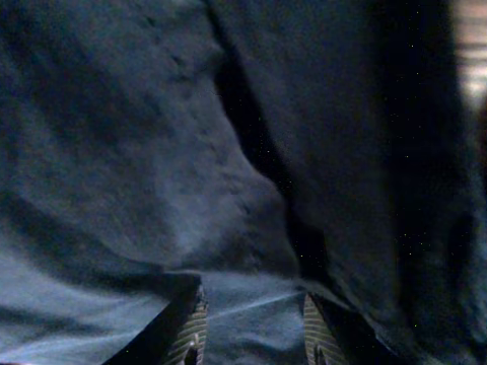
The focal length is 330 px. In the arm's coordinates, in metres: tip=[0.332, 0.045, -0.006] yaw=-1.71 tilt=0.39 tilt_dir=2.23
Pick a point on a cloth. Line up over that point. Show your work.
Cloth: pixel (86, 152)
Where the gripper would land: (258, 292)
Error right in the image ≈ -0.042 m
Error up in the image ≈ 0.043 m
Image right, in the arm's axes = (cos(yaw), sin(yaw)) = (cos(-1.71), sin(-1.71)) = (-0.139, -0.990)
Image up, in the arm's axes = (-sin(yaw), cos(yaw)) = (0.990, -0.139)
Move = error right × image right + error up × image up = -0.042 × (-0.139, -0.990) + 0.043 × (0.990, -0.139) = (0.048, 0.036) m
Goal = tip + move = (0.332, 0.045) + (0.048, 0.036) = (0.380, 0.081) m
Distance to move = √(0.048² + 0.036²) = 0.060 m
Lined up already (within 0.02 m)? 0.060 ≥ 0.02, so no
